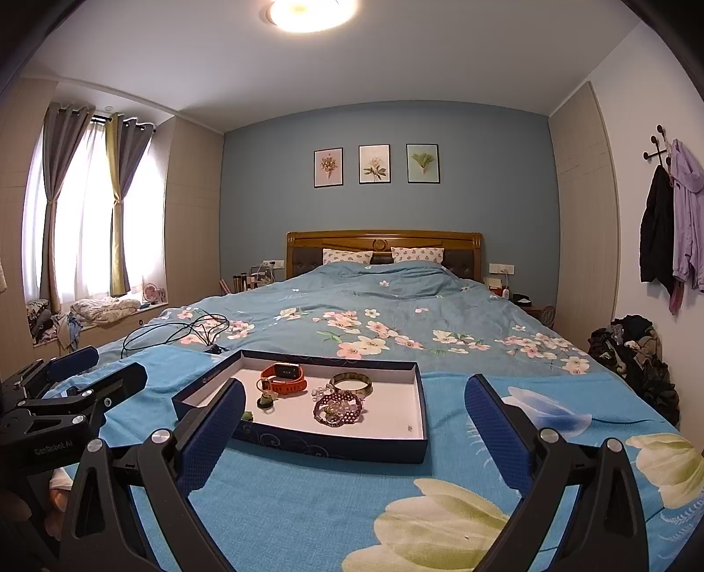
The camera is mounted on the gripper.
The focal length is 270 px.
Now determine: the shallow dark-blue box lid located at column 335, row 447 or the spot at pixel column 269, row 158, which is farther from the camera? The spot at pixel column 269, row 158.
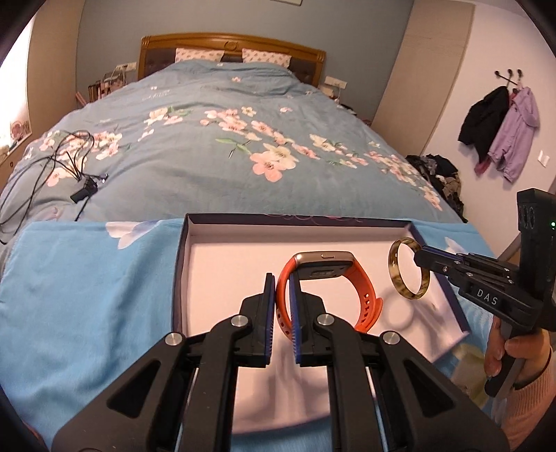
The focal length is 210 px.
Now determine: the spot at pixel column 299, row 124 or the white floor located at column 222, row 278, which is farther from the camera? The spot at pixel column 299, row 124.
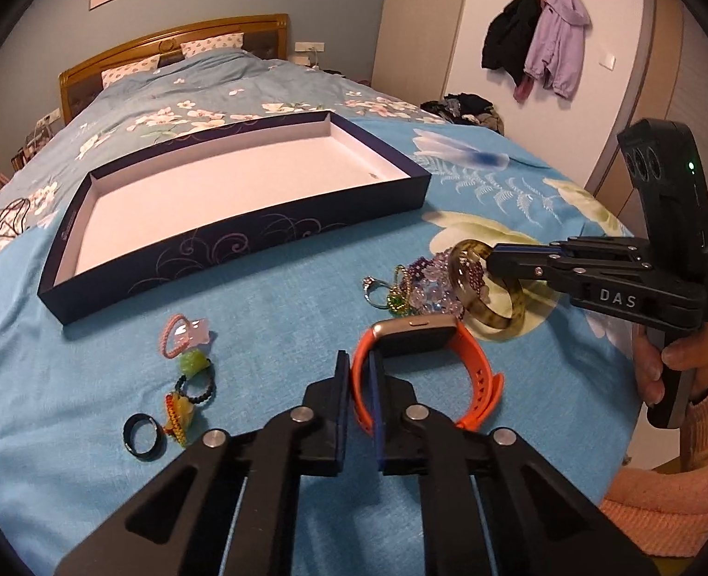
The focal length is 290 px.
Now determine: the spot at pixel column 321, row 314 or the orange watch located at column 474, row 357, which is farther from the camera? The spot at pixel column 321, row 314.
